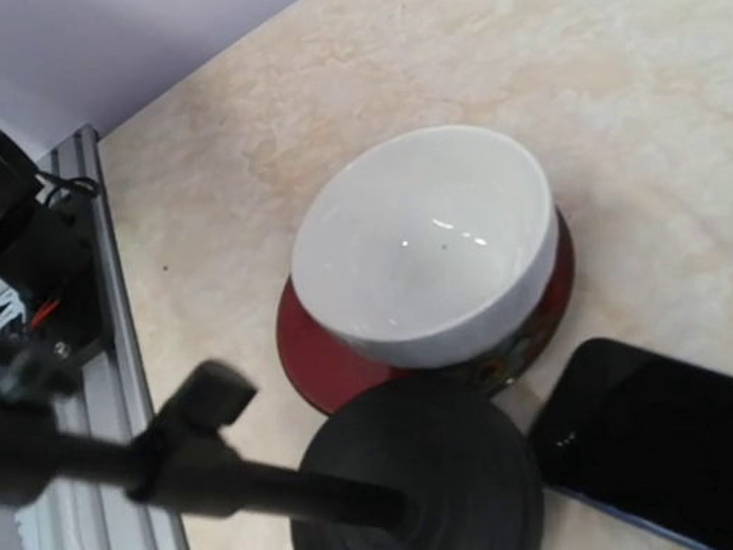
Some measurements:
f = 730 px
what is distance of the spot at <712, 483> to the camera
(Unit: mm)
255 mm

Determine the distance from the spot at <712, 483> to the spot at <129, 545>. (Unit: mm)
284 mm

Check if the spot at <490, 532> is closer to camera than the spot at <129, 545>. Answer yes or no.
yes

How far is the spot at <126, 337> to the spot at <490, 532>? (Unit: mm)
294 mm

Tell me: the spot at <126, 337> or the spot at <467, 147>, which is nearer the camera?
the spot at <467, 147>

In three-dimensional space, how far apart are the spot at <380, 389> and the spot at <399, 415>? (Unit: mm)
16 mm

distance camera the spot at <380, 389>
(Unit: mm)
307 mm

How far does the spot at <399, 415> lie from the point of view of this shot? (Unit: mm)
295 mm

